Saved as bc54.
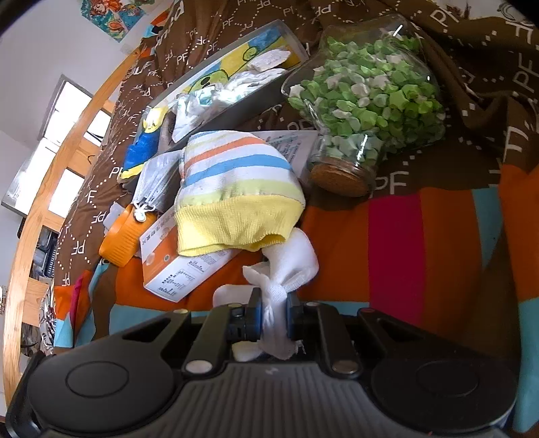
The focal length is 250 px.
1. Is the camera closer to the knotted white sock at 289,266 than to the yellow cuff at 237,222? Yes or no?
yes
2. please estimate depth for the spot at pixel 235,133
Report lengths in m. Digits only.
0.218
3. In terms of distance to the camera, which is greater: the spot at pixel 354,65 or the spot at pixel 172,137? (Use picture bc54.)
spot at pixel 172,137
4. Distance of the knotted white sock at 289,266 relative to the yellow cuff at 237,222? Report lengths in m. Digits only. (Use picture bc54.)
0.064
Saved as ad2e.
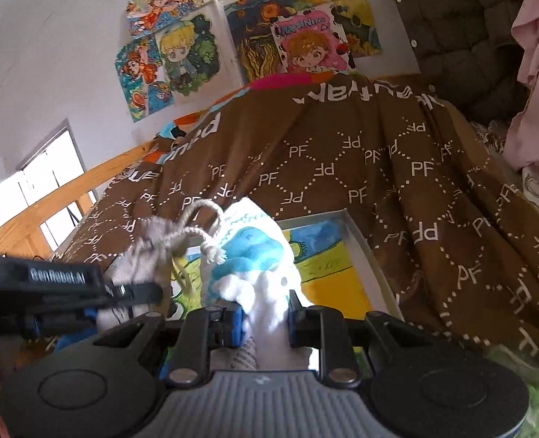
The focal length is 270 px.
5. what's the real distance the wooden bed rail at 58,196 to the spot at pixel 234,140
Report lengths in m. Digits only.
0.480
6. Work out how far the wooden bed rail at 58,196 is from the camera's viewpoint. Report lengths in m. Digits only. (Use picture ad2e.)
0.544
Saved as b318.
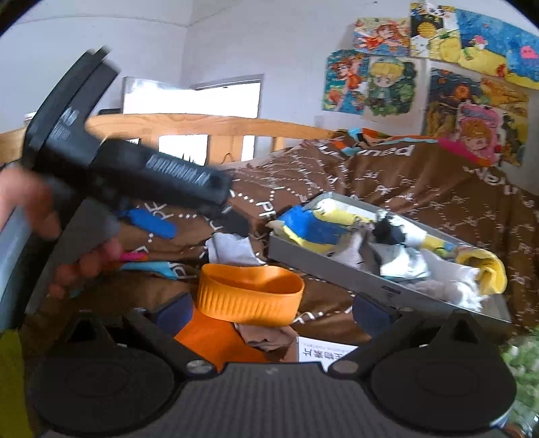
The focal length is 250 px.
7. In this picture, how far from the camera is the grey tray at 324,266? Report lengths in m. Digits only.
0.301
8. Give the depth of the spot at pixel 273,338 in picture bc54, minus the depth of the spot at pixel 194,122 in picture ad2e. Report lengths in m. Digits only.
-0.819
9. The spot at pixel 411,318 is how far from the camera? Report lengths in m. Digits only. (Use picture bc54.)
0.124
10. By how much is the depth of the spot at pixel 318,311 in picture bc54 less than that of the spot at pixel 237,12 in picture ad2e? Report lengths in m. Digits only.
0.717
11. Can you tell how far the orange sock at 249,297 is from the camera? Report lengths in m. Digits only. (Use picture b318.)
0.201
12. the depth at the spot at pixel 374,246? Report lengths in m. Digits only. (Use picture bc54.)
0.158
